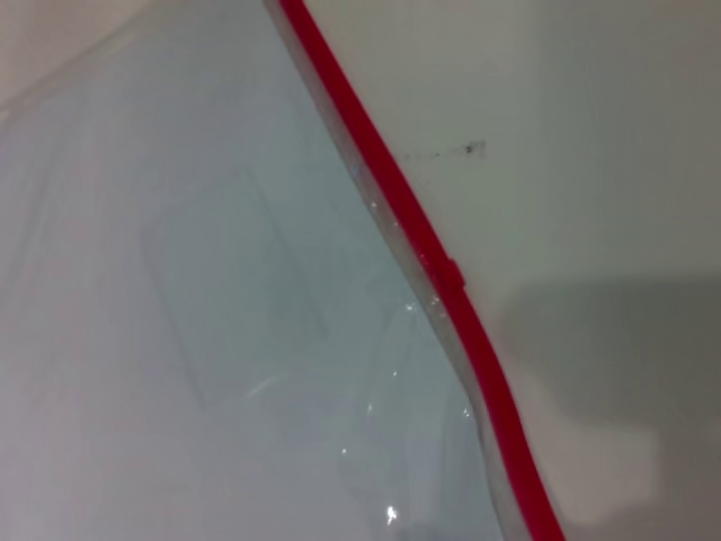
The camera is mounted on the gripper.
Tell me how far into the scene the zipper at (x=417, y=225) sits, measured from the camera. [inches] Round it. 11 inches
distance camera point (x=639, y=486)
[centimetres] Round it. 23 centimetres
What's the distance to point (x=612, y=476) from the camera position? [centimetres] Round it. 23 centimetres
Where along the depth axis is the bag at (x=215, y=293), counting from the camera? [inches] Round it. 12 inches
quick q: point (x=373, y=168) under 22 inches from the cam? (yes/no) yes
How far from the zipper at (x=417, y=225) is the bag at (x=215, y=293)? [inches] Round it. 4 inches
